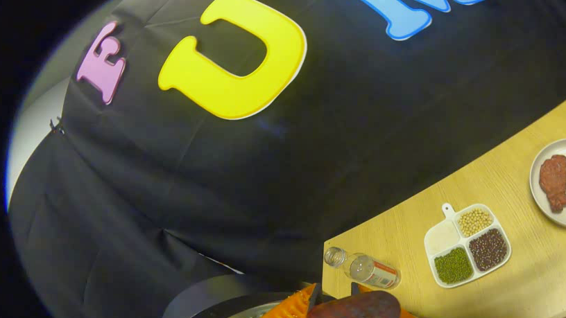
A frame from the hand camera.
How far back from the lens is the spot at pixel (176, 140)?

The spot at pixel (176, 140) sits about 54.3cm away.

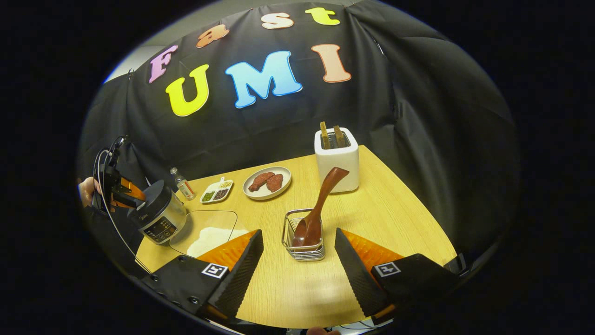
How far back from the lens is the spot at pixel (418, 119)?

The spot at pixel (418, 119) sits about 55.5cm away.

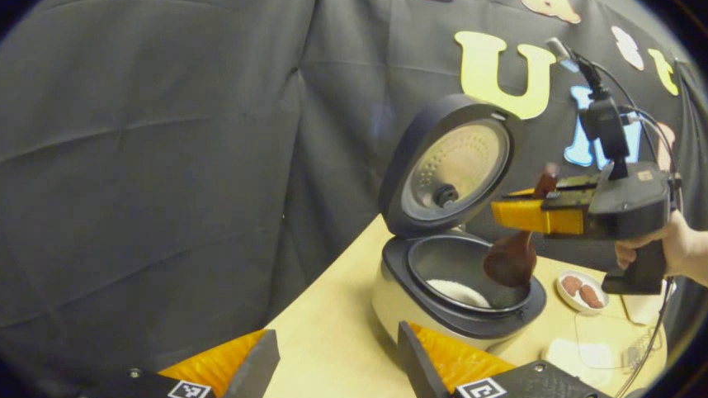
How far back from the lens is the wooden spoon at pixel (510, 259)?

The wooden spoon at pixel (510, 259) sits about 33.3cm away.

